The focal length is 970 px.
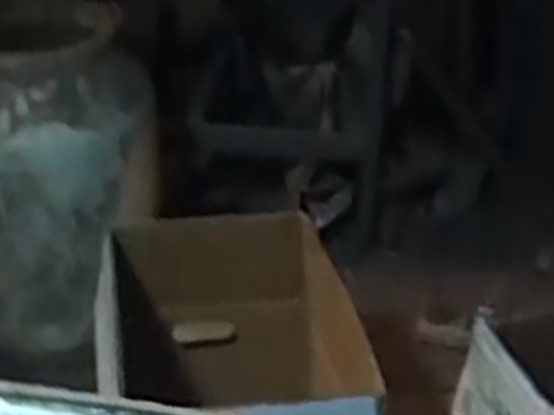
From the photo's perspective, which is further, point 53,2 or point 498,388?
point 53,2

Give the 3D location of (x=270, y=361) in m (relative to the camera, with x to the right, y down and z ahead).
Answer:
(-0.009, 0.204, 1.286)

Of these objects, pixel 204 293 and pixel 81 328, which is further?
pixel 81 328

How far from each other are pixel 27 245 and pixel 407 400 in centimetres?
62.1

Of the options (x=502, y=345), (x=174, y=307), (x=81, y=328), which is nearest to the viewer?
(x=502, y=345)

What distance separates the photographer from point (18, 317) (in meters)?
1.491

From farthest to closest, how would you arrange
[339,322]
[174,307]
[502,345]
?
[174,307] → [339,322] → [502,345]

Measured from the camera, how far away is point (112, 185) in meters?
1.414

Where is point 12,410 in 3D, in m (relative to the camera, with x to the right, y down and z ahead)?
(-0.174, 0.133, 0.630)

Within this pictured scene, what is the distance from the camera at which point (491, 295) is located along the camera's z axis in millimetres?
1635

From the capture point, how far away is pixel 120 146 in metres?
1.419

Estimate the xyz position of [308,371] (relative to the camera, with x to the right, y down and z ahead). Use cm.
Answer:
(4.1, 21.8, 129.6)

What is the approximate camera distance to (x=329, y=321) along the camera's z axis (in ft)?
3.914

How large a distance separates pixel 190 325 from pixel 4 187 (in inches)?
13.44

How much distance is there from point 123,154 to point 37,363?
392 mm

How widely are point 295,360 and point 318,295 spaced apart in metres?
0.116

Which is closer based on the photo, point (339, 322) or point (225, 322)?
point (339, 322)

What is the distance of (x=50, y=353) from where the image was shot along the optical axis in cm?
153.6

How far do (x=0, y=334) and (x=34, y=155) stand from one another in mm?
342

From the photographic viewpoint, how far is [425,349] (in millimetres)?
1517

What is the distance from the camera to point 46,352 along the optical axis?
1.530 m

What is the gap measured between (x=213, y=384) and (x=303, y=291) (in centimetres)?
19.3

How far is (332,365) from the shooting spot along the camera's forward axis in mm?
1153
